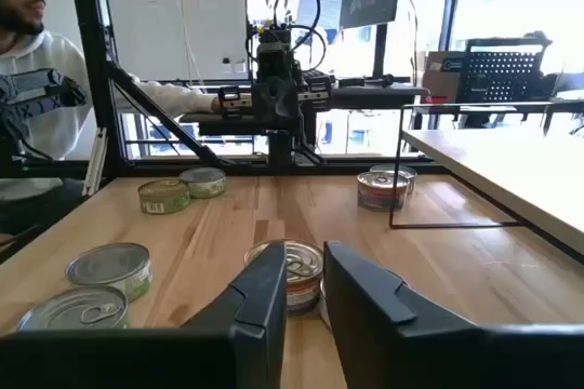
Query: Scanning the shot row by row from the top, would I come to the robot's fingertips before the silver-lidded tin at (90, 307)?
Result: yes
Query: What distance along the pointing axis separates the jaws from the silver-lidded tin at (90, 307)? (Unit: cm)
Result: 17
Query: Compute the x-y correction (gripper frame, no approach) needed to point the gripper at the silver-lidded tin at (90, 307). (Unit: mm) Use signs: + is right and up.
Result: -182, -152
